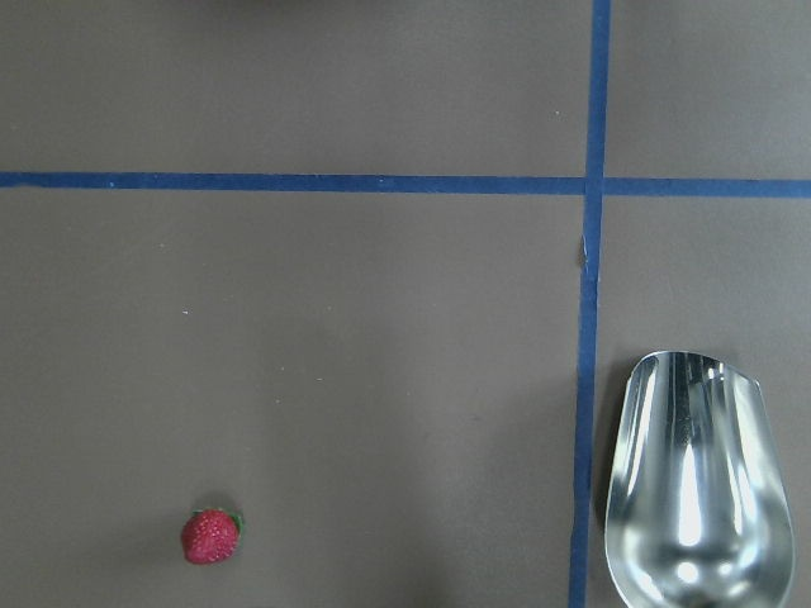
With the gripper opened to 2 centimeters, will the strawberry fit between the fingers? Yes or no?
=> No.
